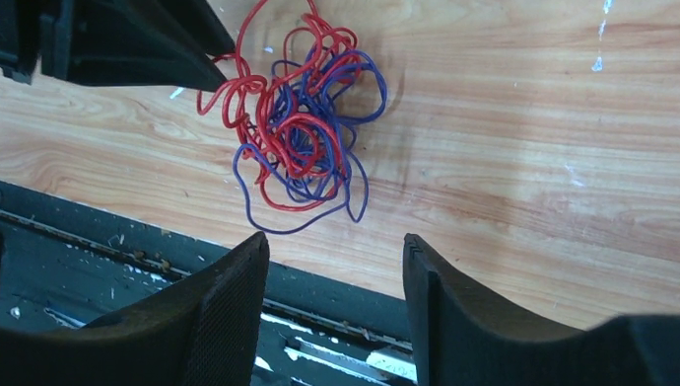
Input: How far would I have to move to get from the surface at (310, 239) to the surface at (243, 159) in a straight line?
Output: Roughly 7.1 cm.
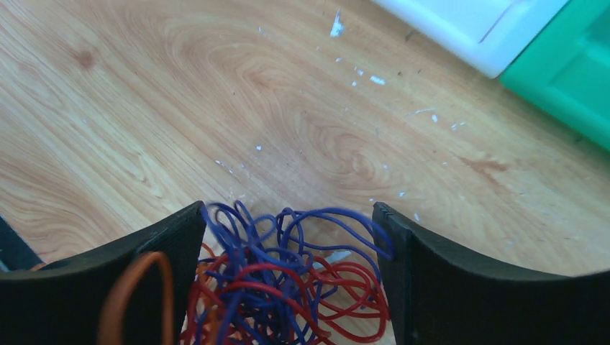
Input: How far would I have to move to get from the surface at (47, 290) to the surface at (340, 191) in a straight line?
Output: Roughly 13.3 cm.
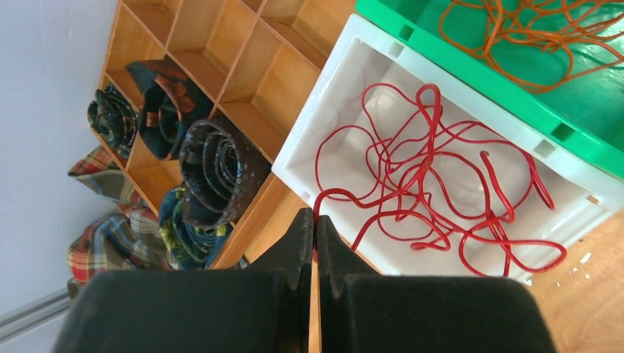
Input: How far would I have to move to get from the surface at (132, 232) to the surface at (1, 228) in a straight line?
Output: Roughly 14.9 cm.
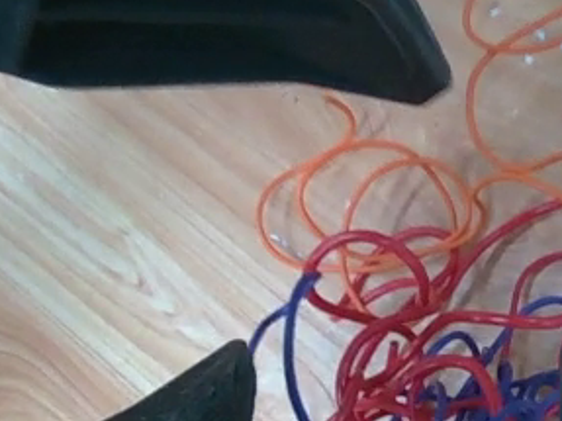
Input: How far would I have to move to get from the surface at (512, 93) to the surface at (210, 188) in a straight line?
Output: Roughly 10.0 cm.
